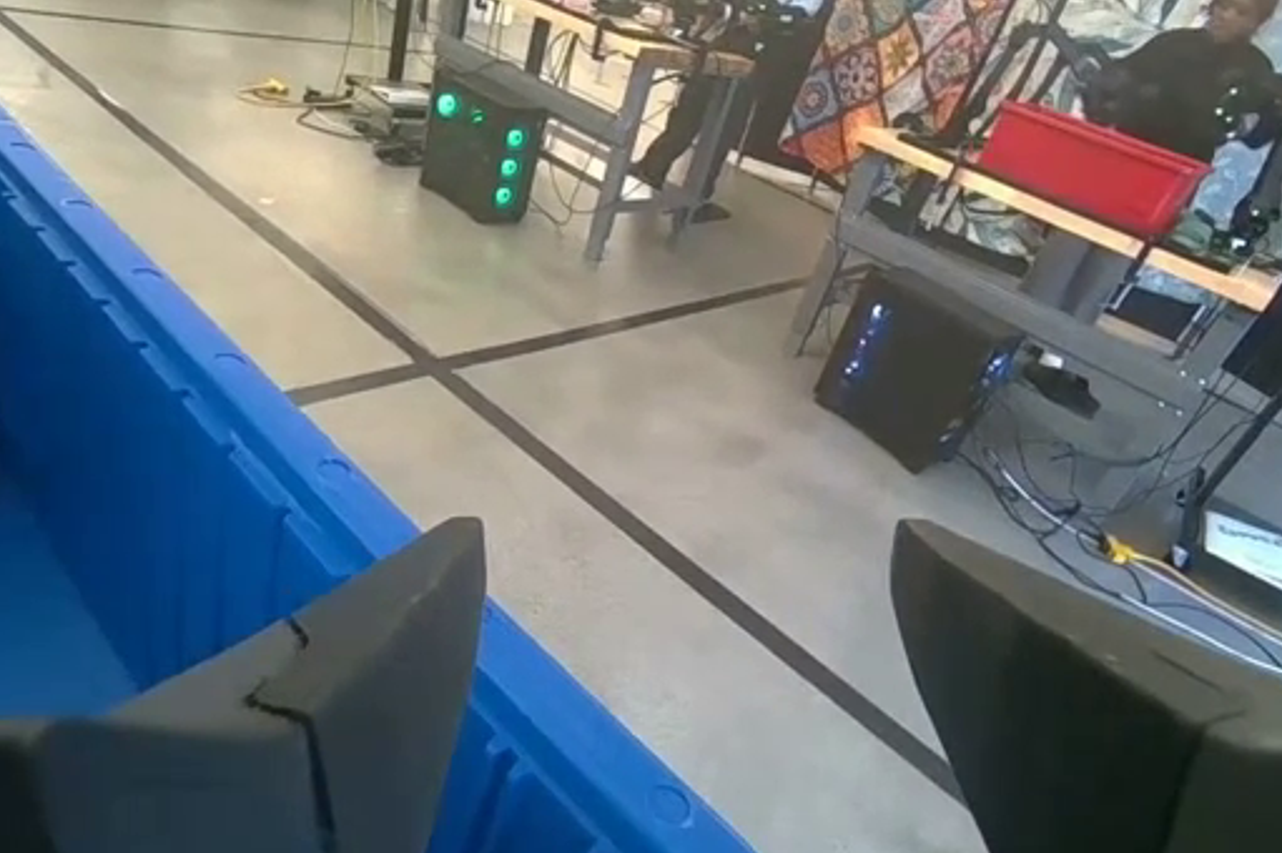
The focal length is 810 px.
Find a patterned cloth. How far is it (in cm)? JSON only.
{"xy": [904, 38], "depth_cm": 459.1}
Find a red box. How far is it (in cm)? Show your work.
Location: (1117, 179)
Opposite edges: (992, 135), (1186, 204)
Size in pixels = sqrt((1186 - 992)^2 + (204 - 135)^2) = 206 px
Actual size ≈ 56.3 cm
Depth = focal length * actual size / size in pixels = 810 * 56.3 / 206 = 221.4 cm
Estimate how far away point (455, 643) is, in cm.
9.4
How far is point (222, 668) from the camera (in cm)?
6.8
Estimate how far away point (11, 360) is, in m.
0.385
